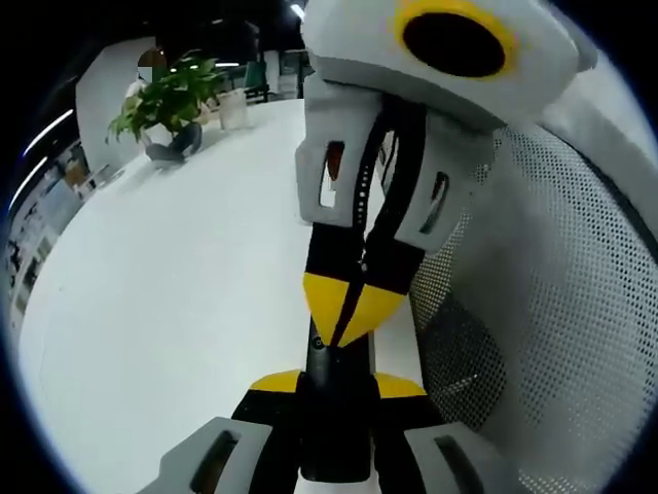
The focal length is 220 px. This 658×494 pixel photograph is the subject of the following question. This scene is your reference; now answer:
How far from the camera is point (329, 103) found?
0.071 meters

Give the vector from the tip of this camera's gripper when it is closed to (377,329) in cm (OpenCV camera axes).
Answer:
(3.2, -0.1, 3.4)

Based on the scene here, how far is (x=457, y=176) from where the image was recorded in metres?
0.081

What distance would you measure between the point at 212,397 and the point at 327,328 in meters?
0.103

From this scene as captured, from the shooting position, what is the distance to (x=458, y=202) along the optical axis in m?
0.087

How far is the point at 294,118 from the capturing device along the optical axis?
0.600m

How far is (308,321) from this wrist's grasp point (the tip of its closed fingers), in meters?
0.044

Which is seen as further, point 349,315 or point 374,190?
point 374,190

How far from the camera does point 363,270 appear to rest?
108 millimetres

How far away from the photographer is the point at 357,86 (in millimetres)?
67

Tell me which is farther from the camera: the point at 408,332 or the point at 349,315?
the point at 408,332

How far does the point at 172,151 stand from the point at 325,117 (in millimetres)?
512

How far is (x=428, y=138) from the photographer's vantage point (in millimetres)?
75

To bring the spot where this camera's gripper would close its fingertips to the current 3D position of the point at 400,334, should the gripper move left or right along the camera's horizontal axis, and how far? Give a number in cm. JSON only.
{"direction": "right", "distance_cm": 4.9}

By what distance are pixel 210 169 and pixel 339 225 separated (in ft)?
1.309

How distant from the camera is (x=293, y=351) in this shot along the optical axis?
146 millimetres

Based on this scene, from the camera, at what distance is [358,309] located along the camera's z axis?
11.2 cm

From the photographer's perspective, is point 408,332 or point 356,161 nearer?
point 356,161

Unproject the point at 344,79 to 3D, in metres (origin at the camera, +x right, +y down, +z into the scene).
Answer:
(0.002, -0.073, 0.063)

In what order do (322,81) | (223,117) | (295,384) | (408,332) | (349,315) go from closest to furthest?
1. (322,81)
2. (295,384)
3. (349,315)
4. (408,332)
5. (223,117)

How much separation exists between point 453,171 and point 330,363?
13.3cm

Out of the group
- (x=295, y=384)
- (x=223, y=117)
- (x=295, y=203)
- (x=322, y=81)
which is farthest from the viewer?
(x=223, y=117)

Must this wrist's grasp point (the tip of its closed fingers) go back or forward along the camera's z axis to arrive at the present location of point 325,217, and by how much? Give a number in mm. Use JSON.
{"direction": "back", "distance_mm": 31}

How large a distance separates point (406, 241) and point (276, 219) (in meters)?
0.181

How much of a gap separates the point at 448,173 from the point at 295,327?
142mm

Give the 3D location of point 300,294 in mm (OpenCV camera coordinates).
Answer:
(-32, 25, 177)

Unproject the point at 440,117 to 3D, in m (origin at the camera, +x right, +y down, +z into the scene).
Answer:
(0.042, -0.061, 0.069)
